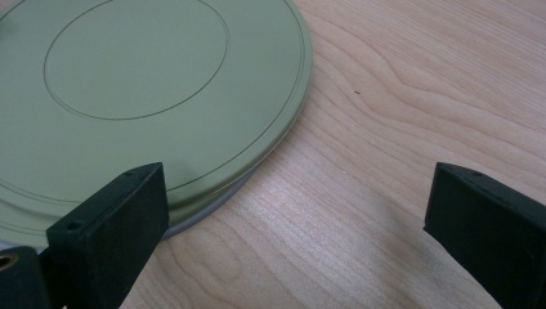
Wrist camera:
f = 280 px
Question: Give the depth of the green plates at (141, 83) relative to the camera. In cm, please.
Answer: The green plates at (141, 83) lies at roughly 10.8 centimeters from the camera.

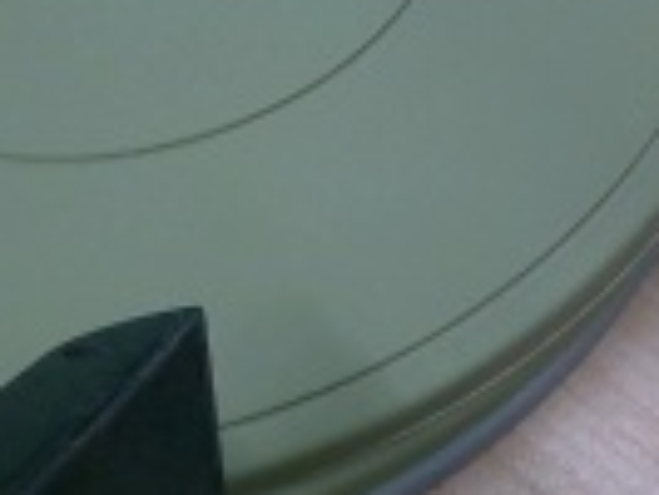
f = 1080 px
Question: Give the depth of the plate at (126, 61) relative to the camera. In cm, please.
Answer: The plate at (126, 61) lies at roughly 13.8 centimeters from the camera.

